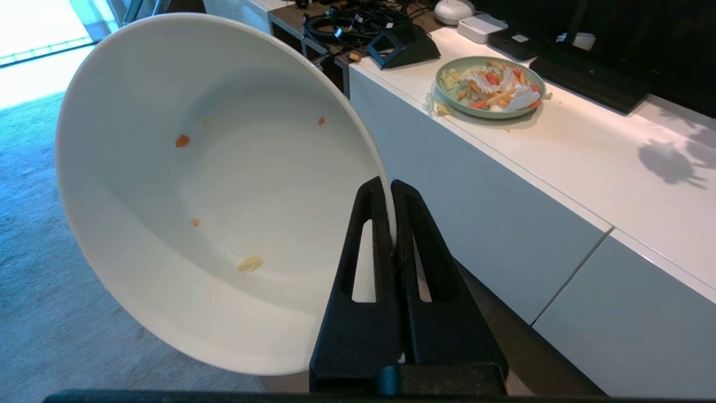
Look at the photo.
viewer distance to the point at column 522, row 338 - 31.0 in
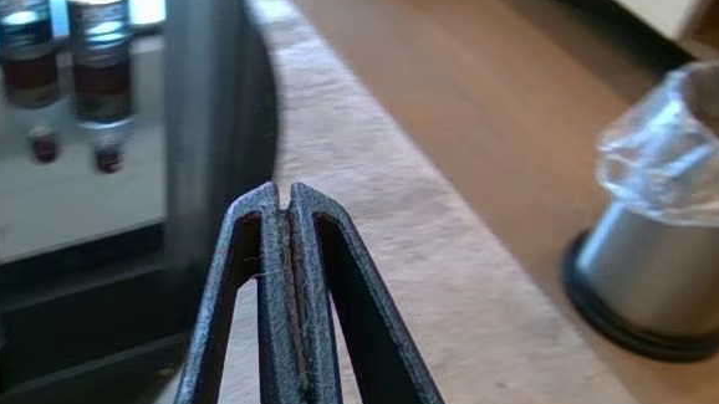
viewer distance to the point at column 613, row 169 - 37.4 in
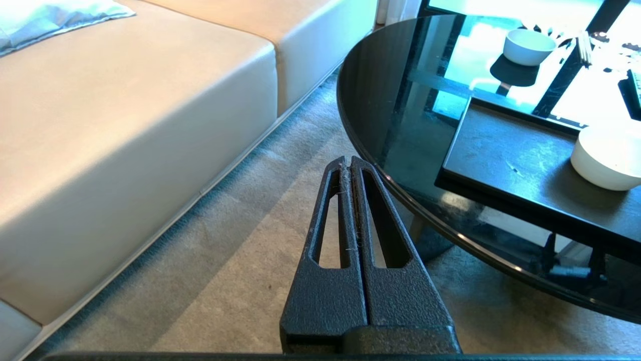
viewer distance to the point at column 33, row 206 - 19.2 in
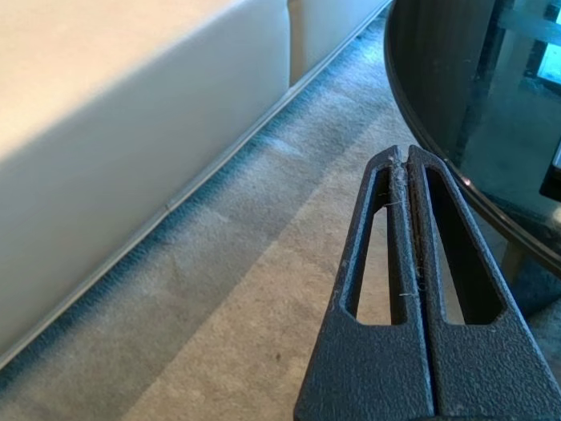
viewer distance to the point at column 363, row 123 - 48.3 in
